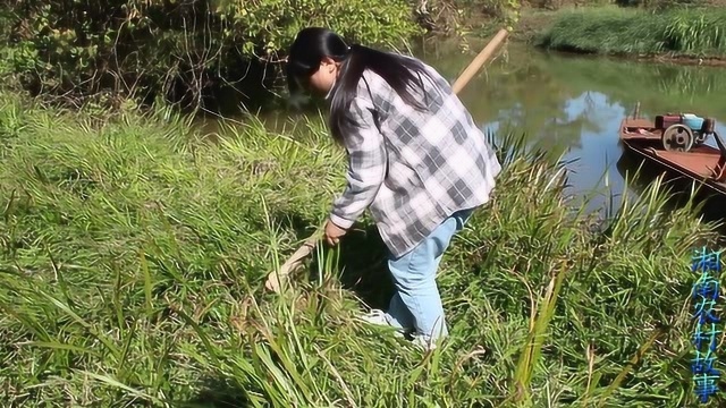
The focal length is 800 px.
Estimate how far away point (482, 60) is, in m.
3.420
